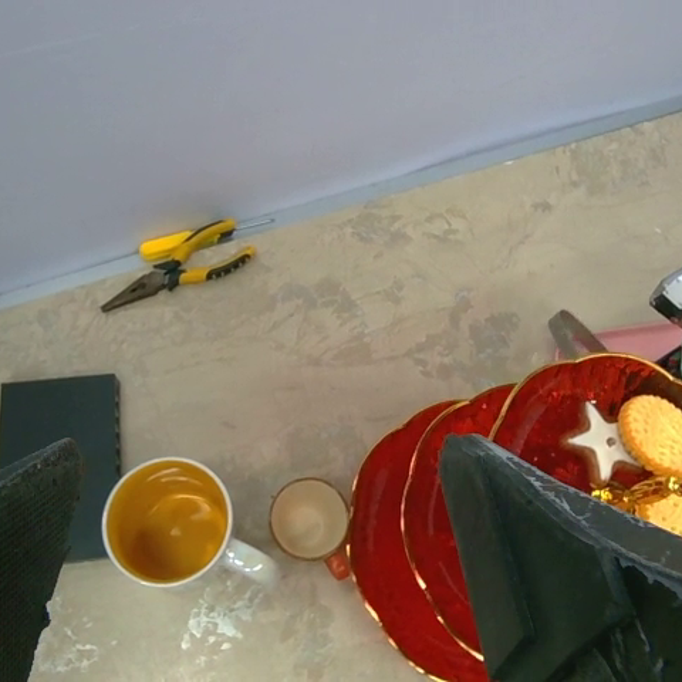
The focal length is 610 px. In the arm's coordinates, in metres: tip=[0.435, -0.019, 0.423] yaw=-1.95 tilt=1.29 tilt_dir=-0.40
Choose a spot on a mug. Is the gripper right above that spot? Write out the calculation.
Mug: at (166, 515)
Spot straight below the gripper: (261, 579)
Error right in the picture ≈ -0.076 m
Error up in the picture ≈ 0.051 m
Picture right, in the arm's axes = (cos(yaw), sin(yaw)) = (cos(-1.95), sin(-1.95)) = (-0.370, -0.929)
Picture up, in the arm's axes = (-sin(yaw), cos(yaw)) = (0.929, -0.370)
Move = error right × picture right + error up × picture up = -0.076 × (-0.370, -0.929) + 0.051 × (0.929, -0.370) = (0.075, 0.052) m
New position = tip + move = (0.435, -0.019) + (0.075, 0.052) = (0.510, 0.033) m
Distance to move = √(0.075² + 0.052²) = 0.091 m
Lined up (within 0.02 m)? 0.091 ≥ 0.02, so no
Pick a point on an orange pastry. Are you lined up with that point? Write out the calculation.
Orange pastry: at (659, 436)
Spot straight below the gripper: (261, 579)
Error right in the picture ≈ 0.215 m
Error up in the picture ≈ 0.059 m
Picture right, in the arm's axes = (cos(yaw), sin(yaw)) = (cos(-1.95), sin(-1.95)) = (-0.370, -0.929)
Picture up, in the arm's axes = (-sin(yaw), cos(yaw)) = (0.929, -0.370)
Move = error right × picture right + error up × picture up = 0.215 × (-0.370, -0.929) + 0.059 × (0.929, -0.370) = (-0.025, -0.222) m
New position = tip + move = (0.435, -0.019) + (-0.025, -0.222) = (0.410, -0.241) m
Distance to move = √((-0.025)² + (-0.222)²) = 0.223 m
Lined up (within 0.02 m)? 0.223 ≥ 0.02, so no
